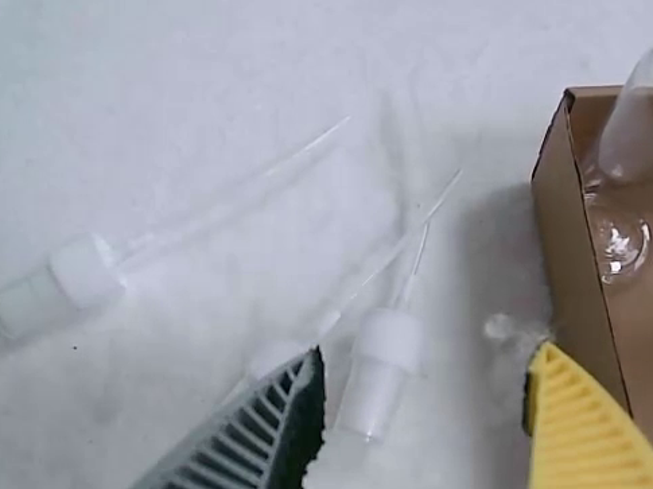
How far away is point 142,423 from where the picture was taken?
19.9 centimetres

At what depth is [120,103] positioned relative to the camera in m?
0.262

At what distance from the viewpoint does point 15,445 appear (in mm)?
198

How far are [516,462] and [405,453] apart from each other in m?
0.034

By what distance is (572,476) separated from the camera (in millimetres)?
91

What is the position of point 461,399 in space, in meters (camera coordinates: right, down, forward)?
(0.044, 0.051, 0.196)

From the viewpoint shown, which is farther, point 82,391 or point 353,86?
point 353,86

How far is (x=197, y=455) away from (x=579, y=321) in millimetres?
131

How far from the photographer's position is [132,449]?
0.640 feet

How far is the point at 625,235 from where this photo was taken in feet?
0.712

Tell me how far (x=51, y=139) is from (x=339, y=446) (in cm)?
16.9

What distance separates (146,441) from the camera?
0.643ft

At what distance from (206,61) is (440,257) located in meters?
0.137

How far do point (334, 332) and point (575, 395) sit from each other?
0.109 meters

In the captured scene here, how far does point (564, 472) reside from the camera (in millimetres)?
92

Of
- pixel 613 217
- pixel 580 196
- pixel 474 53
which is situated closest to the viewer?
pixel 580 196

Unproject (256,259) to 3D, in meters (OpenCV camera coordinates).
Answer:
(-0.026, 0.005, 0.224)

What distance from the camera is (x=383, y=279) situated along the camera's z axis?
0.715 feet

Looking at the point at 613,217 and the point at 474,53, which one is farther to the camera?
the point at 474,53

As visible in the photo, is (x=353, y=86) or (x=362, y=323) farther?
(x=353, y=86)

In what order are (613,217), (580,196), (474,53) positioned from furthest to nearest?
(474,53)
(613,217)
(580,196)

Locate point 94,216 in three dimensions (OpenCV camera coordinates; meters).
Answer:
(-0.087, -0.011, 0.236)

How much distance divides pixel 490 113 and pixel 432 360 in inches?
4.32
